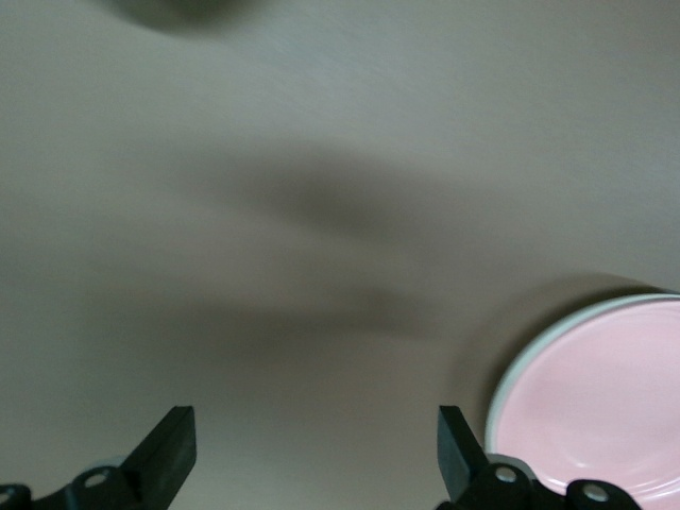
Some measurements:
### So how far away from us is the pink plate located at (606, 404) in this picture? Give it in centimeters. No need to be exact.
30 centimeters

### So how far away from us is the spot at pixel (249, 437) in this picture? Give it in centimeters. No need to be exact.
31 centimeters

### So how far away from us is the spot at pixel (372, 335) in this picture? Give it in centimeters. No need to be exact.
28 centimeters

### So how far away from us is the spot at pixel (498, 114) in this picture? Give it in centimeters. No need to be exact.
24 centimeters

